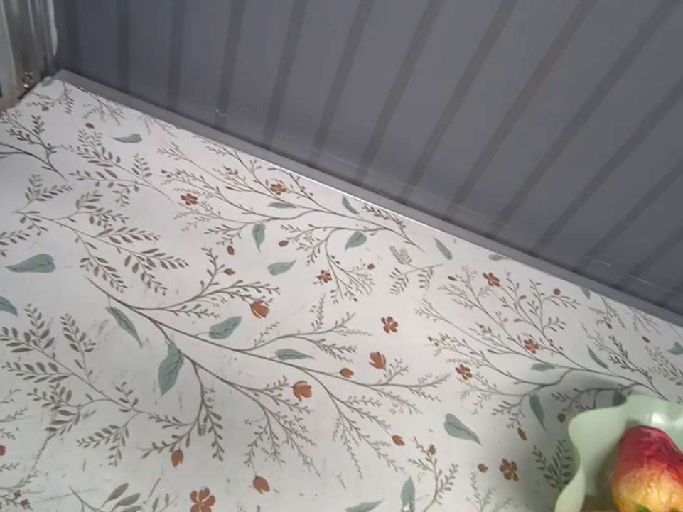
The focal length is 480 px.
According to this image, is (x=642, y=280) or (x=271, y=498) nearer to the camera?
(x=271, y=498)

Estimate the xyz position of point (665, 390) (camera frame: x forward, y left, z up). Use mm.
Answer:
(496, -318, -127)

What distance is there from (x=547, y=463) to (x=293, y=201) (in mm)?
313

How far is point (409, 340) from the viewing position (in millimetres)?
422

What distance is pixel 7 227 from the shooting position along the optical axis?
1.161 ft

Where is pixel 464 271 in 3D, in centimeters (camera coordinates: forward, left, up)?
(50.7, -12.4, -1.7)

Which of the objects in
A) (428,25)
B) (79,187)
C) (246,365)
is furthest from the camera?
(428,25)

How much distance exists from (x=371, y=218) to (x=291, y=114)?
0.138m

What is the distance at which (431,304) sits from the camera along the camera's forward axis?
461mm

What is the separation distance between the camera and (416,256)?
49.7cm

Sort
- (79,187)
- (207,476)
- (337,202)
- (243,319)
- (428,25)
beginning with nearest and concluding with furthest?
(207,476) < (243,319) < (79,187) < (428,25) < (337,202)

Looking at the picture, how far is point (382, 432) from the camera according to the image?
35.5 centimetres

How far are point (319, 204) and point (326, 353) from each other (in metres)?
0.168

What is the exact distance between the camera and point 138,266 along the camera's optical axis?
37.3cm

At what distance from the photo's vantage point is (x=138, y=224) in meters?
0.401

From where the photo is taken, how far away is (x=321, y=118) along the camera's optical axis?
530mm

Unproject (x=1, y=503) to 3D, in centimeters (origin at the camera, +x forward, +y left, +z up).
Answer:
(24.2, 19.1, -13.0)

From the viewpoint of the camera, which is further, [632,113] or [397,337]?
[632,113]

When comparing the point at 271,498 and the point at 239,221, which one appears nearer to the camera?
the point at 271,498

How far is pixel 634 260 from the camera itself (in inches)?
23.08

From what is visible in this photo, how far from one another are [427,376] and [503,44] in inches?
11.23

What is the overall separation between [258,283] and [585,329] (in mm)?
343

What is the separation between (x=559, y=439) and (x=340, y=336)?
201mm
